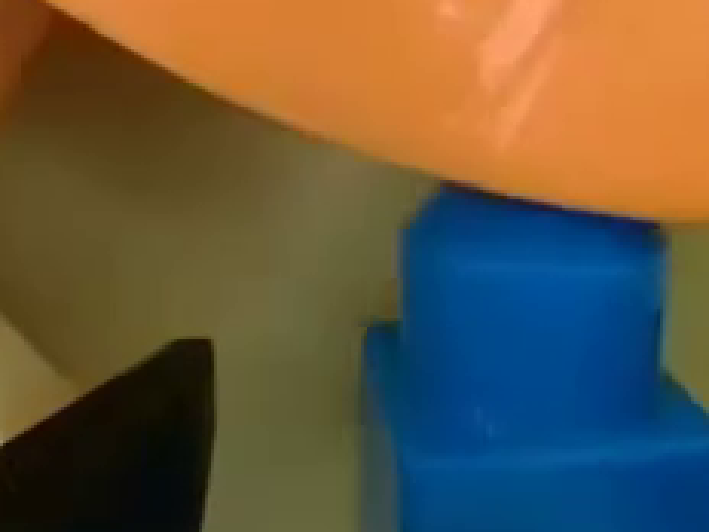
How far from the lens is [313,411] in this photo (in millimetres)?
122

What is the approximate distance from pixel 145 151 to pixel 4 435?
35 millimetres

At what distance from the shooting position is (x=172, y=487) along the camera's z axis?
0.091 metres

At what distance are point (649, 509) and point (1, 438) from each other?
0.058 m

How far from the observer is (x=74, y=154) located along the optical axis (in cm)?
10.8

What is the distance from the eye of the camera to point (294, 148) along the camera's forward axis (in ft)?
0.362

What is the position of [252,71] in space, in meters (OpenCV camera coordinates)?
(-0.008, -0.015, 0.074)

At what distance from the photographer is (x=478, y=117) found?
0.253 feet

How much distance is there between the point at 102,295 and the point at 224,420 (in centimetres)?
2.1

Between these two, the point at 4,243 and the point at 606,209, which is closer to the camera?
the point at 606,209

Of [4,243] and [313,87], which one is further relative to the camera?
[4,243]

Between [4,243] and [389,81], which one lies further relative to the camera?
[4,243]

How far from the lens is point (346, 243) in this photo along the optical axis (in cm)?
11.5

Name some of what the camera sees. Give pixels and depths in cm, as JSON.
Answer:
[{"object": "blue block", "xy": [548, 469], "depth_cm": 8.7}]

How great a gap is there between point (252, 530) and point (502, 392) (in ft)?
0.166

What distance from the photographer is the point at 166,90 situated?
4.21 inches

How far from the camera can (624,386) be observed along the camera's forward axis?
0.089m

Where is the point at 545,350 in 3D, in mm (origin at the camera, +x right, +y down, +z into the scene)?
(17, 7, 87)
